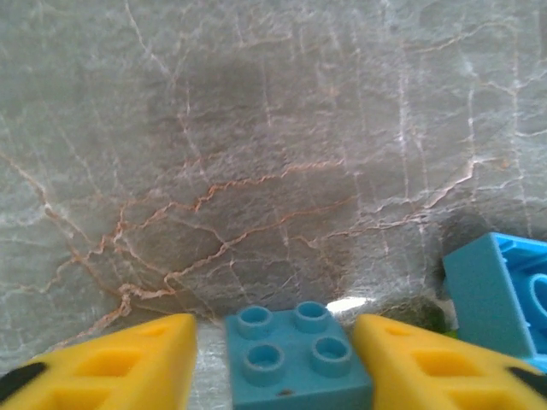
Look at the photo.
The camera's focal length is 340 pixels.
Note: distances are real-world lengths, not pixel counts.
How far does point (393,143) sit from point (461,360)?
5.5 cm.
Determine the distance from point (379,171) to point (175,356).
7.1 cm.
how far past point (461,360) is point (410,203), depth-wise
3.1 cm.
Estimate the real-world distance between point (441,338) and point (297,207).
4.7 cm.
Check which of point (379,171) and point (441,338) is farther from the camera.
Point (379,171).
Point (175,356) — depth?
7.6 cm.
